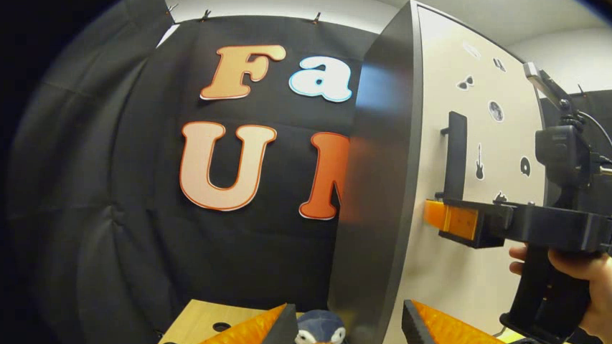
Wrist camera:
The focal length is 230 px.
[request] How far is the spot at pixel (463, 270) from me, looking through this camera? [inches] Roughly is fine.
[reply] About 10 inches from the camera.
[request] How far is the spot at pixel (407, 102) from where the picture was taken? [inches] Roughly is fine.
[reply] Approximately 12 inches.
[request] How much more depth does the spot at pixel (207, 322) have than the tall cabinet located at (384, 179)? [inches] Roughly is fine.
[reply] The gap is 6 inches.
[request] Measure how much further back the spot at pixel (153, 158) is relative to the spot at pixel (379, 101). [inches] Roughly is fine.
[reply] That's about 10 inches.
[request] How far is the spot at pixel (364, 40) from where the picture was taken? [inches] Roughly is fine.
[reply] It's 34 inches away.
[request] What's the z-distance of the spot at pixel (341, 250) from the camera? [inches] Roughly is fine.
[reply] Its depth is about 20 inches.
